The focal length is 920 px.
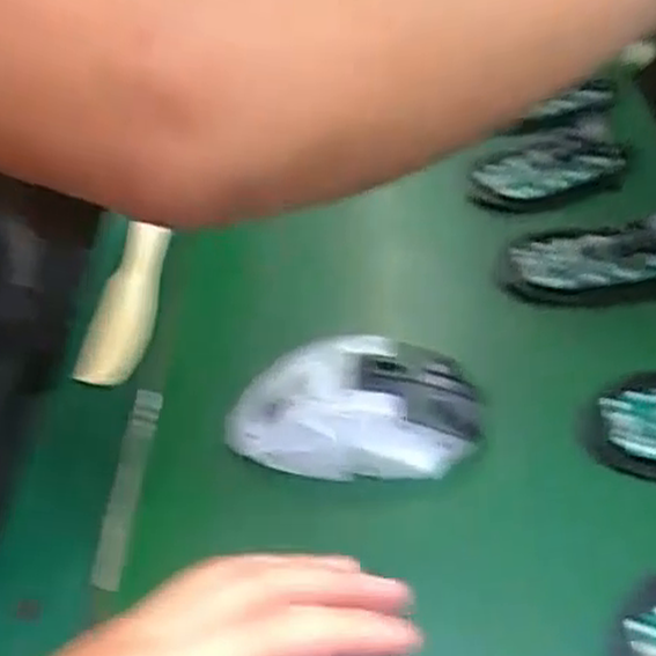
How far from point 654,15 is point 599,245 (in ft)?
0.564

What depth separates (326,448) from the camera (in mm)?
410

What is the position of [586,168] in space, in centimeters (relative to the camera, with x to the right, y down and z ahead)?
(16.6, -10.2, 59.8)

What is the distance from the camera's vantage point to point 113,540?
1.414 ft

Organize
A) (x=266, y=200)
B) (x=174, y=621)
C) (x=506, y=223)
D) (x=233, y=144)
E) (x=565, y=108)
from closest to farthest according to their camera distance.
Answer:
(x=174, y=621)
(x=233, y=144)
(x=266, y=200)
(x=506, y=223)
(x=565, y=108)

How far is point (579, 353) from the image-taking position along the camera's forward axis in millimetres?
489

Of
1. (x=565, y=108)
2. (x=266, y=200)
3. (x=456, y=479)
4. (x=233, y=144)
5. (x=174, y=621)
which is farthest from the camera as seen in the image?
(x=565, y=108)

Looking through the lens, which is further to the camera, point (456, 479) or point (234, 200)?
point (456, 479)

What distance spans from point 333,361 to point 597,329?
161 millimetres

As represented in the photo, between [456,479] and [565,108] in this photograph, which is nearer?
[456,479]

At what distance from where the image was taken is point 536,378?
490 mm

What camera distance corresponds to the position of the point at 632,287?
0.506 meters

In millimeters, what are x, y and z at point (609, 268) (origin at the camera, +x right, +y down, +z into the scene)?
(157, -32, 511)

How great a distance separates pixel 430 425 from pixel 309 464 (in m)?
0.058

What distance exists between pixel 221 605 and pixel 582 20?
243mm

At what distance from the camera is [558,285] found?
51.0 centimetres

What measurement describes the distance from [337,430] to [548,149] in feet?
0.969

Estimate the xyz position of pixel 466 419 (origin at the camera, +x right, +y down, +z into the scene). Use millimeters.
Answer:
(63, 42, 414)

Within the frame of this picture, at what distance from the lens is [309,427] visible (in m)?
0.414

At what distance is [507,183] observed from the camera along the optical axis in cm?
59.9

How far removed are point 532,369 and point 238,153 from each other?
0.788 ft

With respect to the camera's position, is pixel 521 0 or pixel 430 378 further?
pixel 430 378

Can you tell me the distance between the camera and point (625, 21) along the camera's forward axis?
36.3 cm
